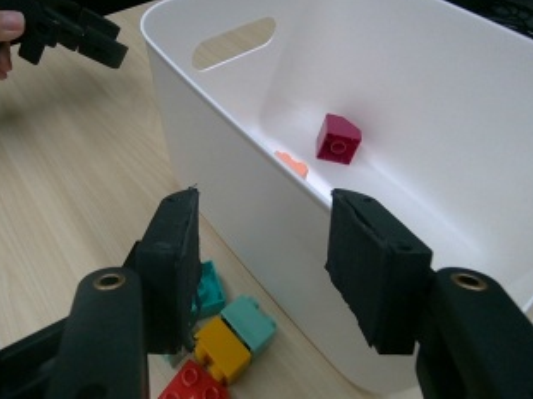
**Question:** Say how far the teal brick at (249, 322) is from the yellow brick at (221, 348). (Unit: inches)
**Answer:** 0.9 inches

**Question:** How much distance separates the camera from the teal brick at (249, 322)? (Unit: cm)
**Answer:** 23.0 centimetres

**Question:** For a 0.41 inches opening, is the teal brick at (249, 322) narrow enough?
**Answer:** no

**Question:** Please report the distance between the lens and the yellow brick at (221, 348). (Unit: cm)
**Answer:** 21.9 centimetres

